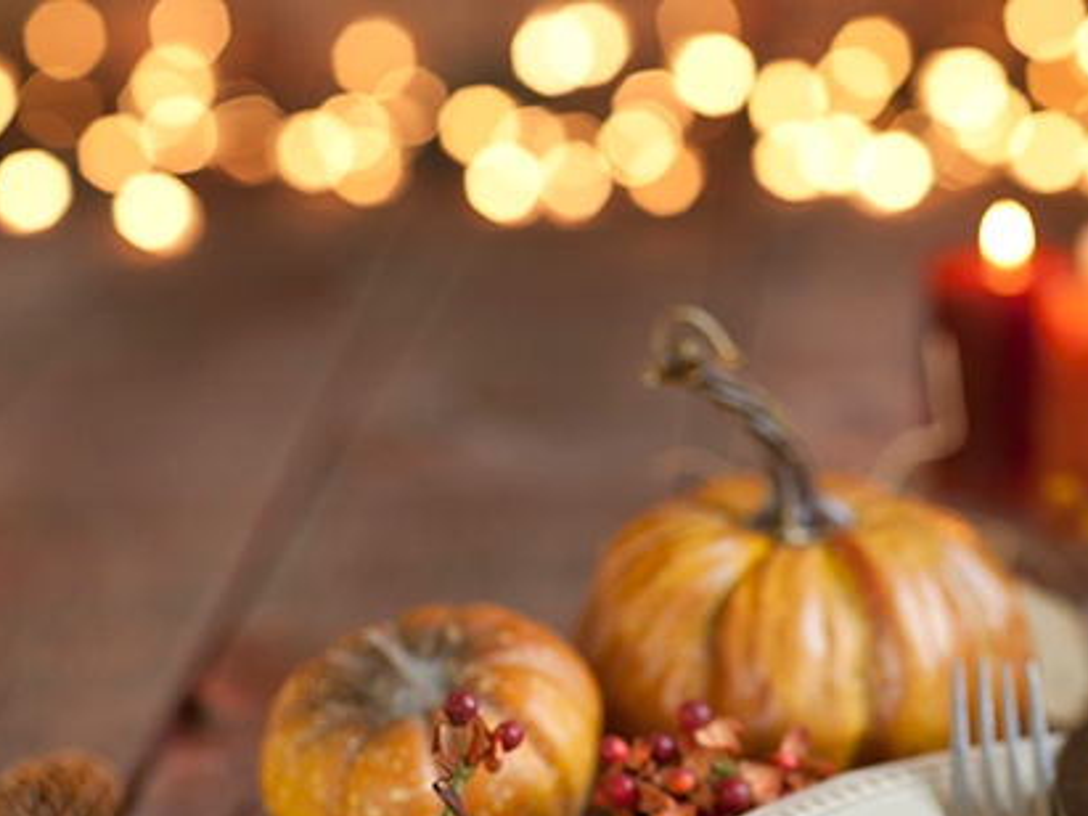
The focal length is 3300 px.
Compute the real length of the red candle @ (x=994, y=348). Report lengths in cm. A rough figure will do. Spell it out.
Ten centimetres
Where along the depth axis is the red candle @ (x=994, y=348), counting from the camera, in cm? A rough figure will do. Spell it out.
One hundred twelve centimetres
